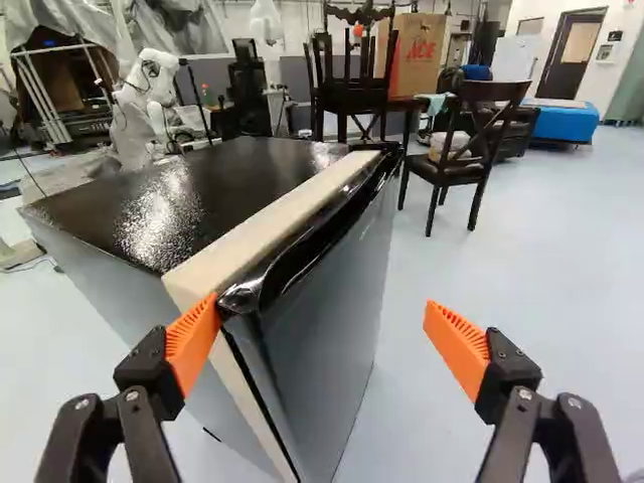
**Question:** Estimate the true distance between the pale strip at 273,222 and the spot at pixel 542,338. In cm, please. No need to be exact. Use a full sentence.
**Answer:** The segment joining the pale strip at 273,222 and the spot at pixel 542,338 has a length of 131 centimetres.

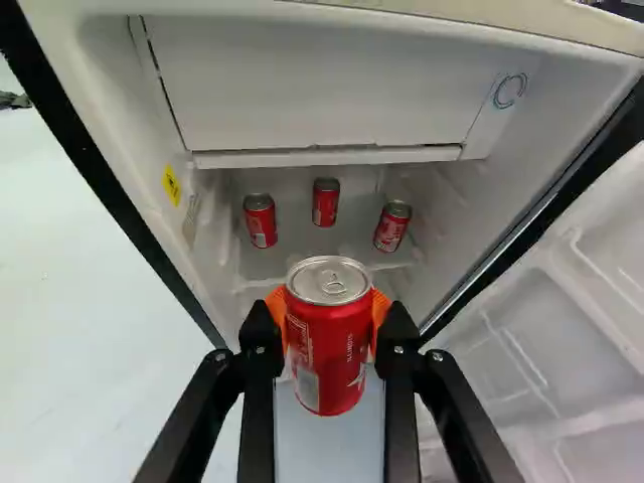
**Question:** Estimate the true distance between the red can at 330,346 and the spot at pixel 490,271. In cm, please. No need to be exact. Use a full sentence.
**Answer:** The segment joining the red can at 330,346 and the spot at pixel 490,271 has a length of 35 centimetres.

